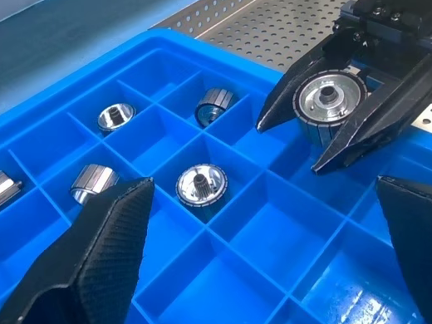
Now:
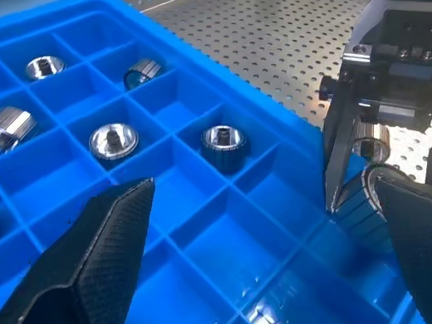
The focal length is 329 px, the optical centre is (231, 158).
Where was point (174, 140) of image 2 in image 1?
[267, 175]
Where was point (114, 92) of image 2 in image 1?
[190, 131]
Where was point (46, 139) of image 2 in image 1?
hidden
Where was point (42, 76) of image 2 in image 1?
[115, 125]
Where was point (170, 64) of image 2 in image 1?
[241, 89]
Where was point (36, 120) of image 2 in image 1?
[119, 174]
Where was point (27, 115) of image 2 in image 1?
[110, 170]
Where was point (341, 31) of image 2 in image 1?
hidden
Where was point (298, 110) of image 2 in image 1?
hidden
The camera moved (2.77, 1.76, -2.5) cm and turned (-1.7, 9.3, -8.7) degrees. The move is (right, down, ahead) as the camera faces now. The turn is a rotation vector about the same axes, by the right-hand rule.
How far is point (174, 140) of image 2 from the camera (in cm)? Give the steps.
In image 1: (267, 175)
Lens distortion: small
With the camera's turn undone = (267, 175) rotated by (1.7, -9.3, 8.7) degrees = (211, 166)
Parallax in x = 211 − 174 = 37 px
Pixels from centre = 211 − 231 = -20 px
Depth = (focal length × move right − pixels from centre × move ahead) ÷ parallax = (329 × 2.77 − (-20) × (-2.5)) ÷ 37 = (911.33 − 50) ÷ 37 = 861.33 ÷ 37 = 23.3 cm
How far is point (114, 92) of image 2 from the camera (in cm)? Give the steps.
In image 1: (190, 131)
Lens distortion: small
With the camera's turn undone = (190, 131) rotated by (1.7, -9.3, 8.7) degrees = (140, 110)
Parallax in x = 140 − 114 = 26 px
Pixels from centre = 140 − 231 = -91 px
Depth = (focal length × move right − pixels from centre × move ahead) ÷ parallax = (329 × 2.77 − (-91) × (-2.5)) ÷ 26 = (911.33 − 227.5) ÷ 26 = 683.83 ÷ 26 = 26.3 cm
